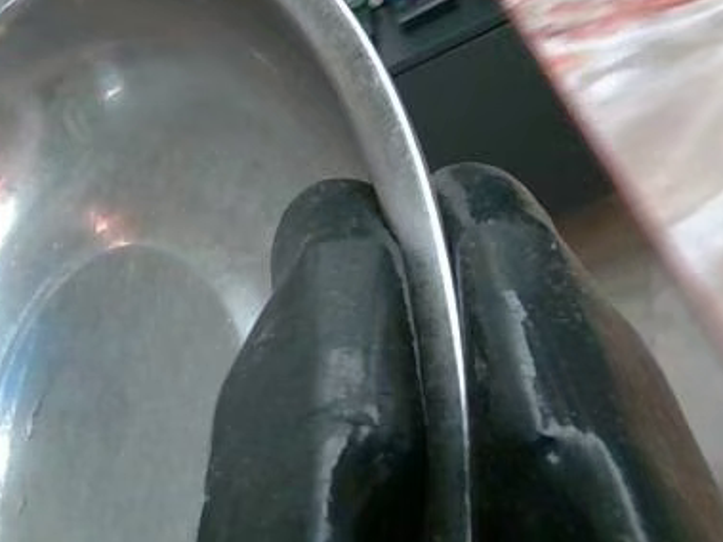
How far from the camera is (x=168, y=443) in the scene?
138mm

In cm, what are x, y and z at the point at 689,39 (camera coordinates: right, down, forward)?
(16.0, -11.4, 37.1)

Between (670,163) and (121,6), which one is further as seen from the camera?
(670,163)

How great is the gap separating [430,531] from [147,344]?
3.87 inches

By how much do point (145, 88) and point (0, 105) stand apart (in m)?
0.044

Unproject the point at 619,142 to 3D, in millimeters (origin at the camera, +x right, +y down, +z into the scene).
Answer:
(112, -56, 333)

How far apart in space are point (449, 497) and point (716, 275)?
0.663ft

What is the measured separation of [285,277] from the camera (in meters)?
0.074

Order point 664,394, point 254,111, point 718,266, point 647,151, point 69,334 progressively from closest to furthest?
point 664,394
point 254,111
point 69,334
point 718,266
point 647,151

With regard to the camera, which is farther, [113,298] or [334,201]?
[113,298]

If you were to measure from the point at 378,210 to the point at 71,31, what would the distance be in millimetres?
110

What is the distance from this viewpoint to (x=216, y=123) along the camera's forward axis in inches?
5.67

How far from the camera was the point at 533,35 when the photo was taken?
19.86 inches

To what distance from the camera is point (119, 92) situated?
16.3cm

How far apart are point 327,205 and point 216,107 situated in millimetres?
71

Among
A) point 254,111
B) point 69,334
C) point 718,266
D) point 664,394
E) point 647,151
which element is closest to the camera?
point 664,394

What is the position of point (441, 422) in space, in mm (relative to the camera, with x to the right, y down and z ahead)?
(7, 13, 66)

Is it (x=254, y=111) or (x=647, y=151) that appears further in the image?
(x=647, y=151)

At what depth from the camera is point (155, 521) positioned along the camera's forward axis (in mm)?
135

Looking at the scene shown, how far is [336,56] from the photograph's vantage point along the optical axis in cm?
8.8

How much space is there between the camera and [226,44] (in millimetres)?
136

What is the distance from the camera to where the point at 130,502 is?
141 millimetres

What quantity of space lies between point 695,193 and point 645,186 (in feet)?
0.081
